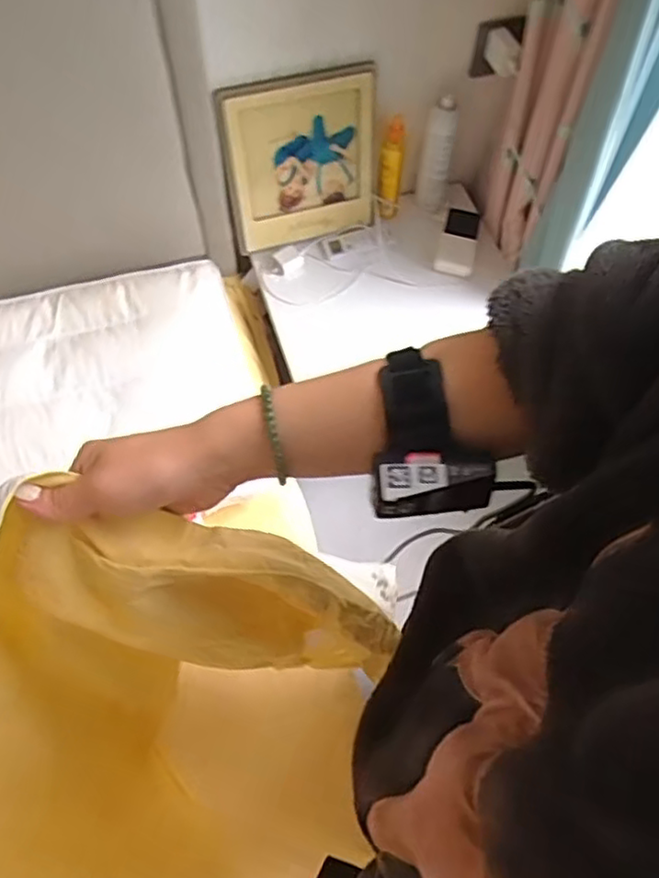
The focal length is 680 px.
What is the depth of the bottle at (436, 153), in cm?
118.8
